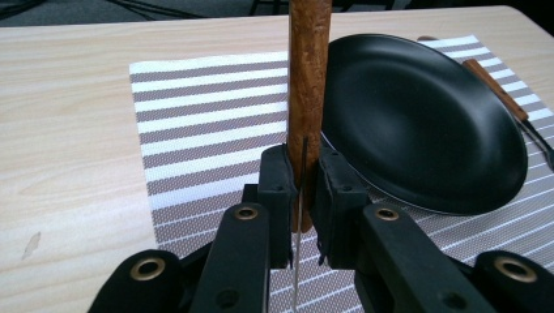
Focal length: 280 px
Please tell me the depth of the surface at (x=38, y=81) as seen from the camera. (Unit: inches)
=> 9.3
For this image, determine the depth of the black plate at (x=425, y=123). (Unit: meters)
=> 0.278
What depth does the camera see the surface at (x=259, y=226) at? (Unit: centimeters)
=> 6.6
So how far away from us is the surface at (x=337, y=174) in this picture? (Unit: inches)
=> 3.4
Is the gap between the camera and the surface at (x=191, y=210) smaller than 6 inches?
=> no
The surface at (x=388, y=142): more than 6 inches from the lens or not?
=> yes
